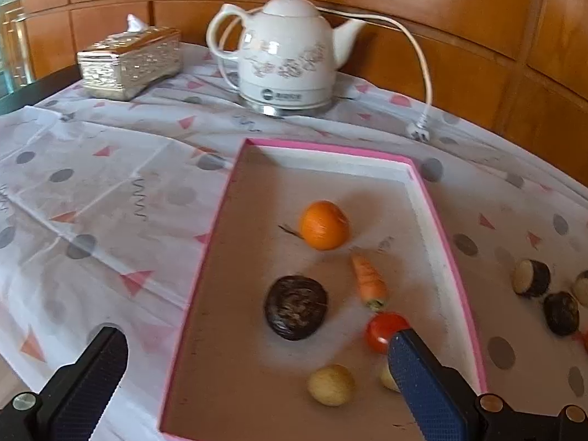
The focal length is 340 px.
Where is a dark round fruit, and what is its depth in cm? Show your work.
Location: (294, 308)
Edge pixels: (280, 335), (309, 278)
Size in the image = sqrt((309 - 280)^2 + (335 - 278)^2) = 64 px
Real size ≈ 4.3 cm
Distance from the camera = focal length * real size / size in the image = 340 * 4.3 / 64 = 22.8 cm
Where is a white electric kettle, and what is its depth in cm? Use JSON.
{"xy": [288, 54], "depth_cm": 41.3}
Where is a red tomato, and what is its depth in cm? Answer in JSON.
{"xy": [383, 325], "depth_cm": 20.2}
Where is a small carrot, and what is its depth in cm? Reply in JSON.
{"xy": [371, 288], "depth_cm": 22.9}
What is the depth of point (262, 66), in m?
0.432
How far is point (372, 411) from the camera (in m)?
0.180
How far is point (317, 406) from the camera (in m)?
0.184
